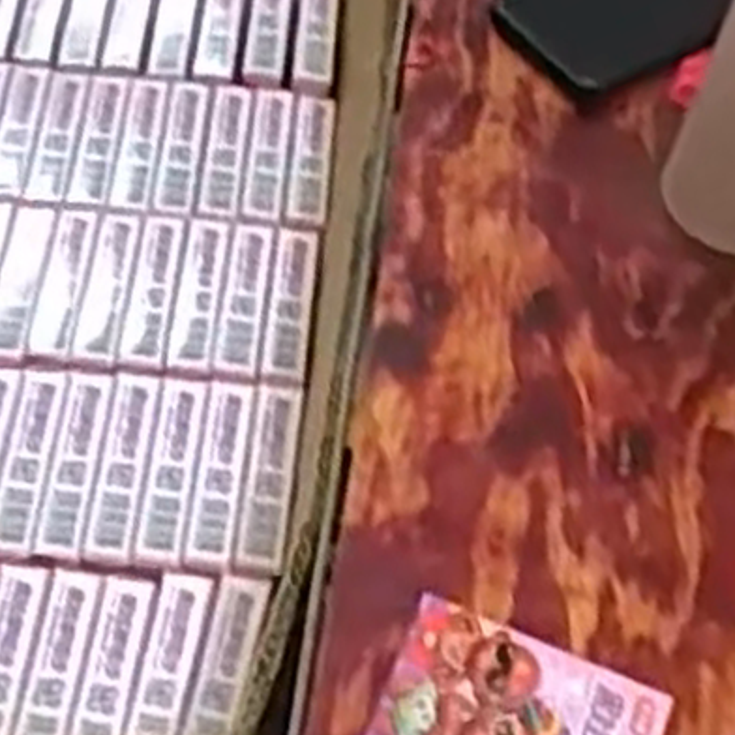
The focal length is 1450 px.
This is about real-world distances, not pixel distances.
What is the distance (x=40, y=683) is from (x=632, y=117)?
36.5 centimetres

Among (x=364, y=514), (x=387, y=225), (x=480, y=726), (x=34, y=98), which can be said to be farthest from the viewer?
(x=34, y=98)

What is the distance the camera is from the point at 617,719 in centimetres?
50.4

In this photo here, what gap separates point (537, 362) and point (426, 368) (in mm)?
47

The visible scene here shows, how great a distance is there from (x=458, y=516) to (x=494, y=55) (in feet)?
0.81

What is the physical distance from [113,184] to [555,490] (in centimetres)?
27.5

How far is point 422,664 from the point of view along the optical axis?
0.51 meters

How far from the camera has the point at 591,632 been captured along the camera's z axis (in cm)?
54.9

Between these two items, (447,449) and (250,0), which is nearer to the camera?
(447,449)

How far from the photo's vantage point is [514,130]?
2.217 ft

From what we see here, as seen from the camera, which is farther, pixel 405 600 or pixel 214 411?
pixel 214 411

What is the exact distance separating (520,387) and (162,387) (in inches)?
6.33

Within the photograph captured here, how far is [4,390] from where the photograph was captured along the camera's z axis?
0.64 m

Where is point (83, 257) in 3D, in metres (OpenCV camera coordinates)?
(-0.136, -0.053, 0.688)

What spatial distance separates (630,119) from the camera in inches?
26.79

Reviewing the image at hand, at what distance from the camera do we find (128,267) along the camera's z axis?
0.69m

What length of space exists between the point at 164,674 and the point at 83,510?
80 millimetres

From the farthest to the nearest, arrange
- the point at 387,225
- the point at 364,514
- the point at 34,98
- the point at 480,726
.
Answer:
the point at 34,98, the point at 387,225, the point at 364,514, the point at 480,726

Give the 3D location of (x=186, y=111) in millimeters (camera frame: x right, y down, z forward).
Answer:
(-94, -133, 746)

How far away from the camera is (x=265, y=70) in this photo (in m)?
0.75

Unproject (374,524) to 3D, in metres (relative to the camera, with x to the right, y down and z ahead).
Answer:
(0.002, 0.060, 0.567)

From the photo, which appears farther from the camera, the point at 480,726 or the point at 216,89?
the point at 216,89

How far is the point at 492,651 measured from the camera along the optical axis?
20.27 inches
